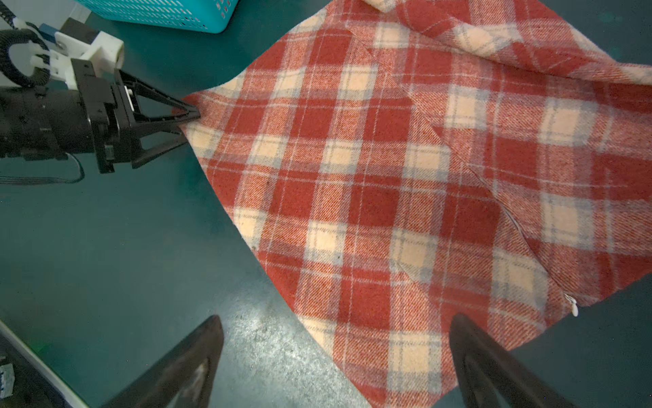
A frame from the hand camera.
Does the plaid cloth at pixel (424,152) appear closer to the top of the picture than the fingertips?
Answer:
Yes.
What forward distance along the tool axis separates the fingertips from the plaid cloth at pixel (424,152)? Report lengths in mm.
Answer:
Approx. 177 millimetres.
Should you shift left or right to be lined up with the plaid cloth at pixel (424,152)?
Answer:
Right, as far as I can tell.
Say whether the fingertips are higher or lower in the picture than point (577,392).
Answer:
The fingertips are higher in the picture.
